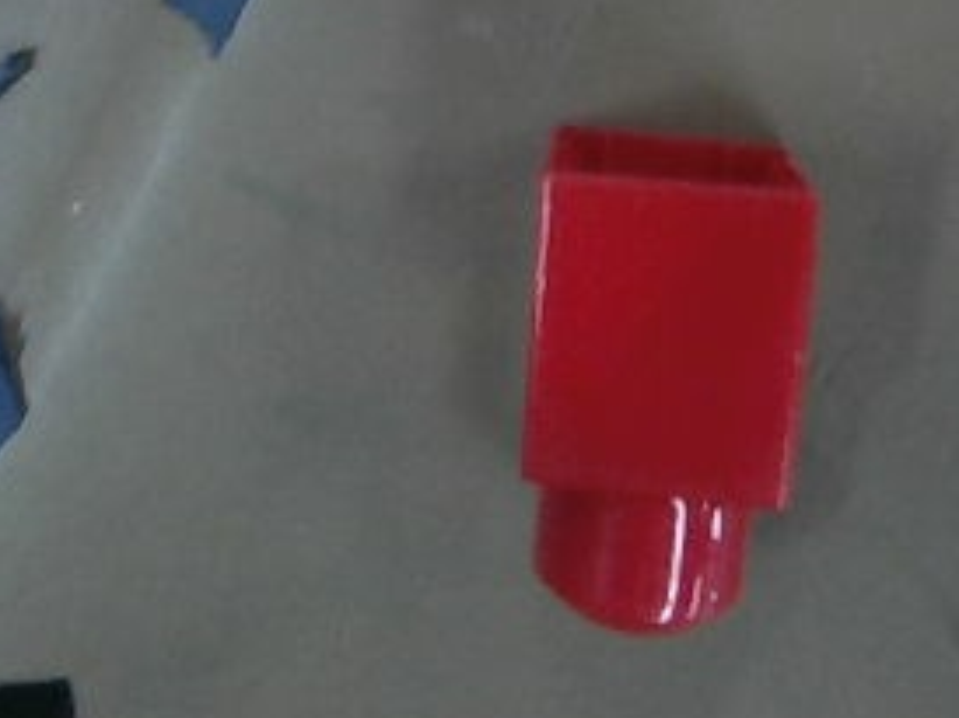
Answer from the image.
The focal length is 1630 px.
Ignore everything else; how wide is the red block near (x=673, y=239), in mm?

Approximately 31 mm

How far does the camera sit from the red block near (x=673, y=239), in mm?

Approximately 181 mm

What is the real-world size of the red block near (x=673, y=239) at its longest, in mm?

Approximately 60 mm

